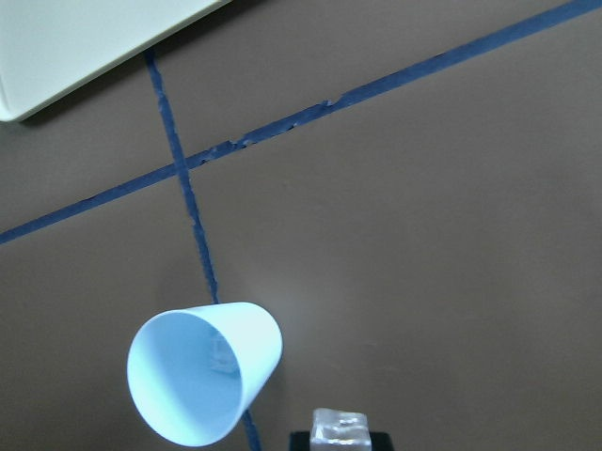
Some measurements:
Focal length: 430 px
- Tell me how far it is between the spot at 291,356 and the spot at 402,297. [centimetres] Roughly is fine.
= 9
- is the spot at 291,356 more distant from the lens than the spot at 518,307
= yes
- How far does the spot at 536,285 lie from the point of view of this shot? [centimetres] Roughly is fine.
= 26
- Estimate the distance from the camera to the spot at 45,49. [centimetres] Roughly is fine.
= 38
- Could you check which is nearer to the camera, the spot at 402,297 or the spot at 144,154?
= spot at 402,297
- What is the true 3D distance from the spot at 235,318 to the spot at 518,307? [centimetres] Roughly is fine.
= 17
